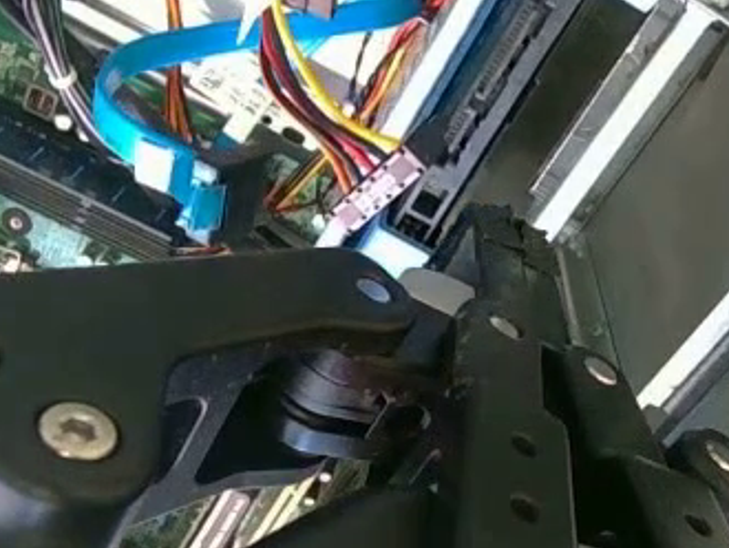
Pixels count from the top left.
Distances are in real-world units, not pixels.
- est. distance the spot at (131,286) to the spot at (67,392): 19 mm
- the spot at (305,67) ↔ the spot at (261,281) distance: 76 mm
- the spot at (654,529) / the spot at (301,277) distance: 51 mm
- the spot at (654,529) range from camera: 87 mm
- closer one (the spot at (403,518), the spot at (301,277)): The spot at (403,518)
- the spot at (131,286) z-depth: 92 mm
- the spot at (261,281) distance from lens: 104 mm
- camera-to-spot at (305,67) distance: 169 mm
